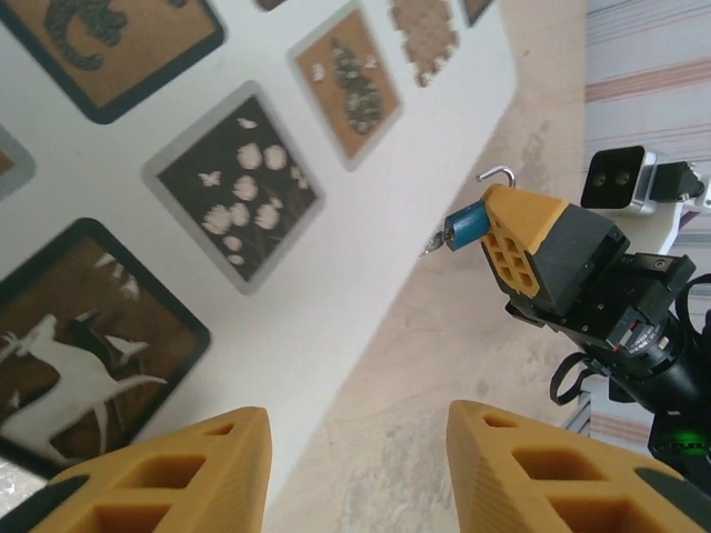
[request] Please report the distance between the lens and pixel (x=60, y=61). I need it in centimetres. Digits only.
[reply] 7.6
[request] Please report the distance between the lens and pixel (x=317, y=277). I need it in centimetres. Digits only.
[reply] 12.5
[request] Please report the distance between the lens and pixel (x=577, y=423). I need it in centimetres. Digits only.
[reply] 64.6
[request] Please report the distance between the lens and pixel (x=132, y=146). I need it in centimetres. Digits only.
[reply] 8.6
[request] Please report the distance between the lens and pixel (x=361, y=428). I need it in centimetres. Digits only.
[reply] 27.4
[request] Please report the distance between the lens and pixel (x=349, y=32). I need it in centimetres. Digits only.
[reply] 12.9
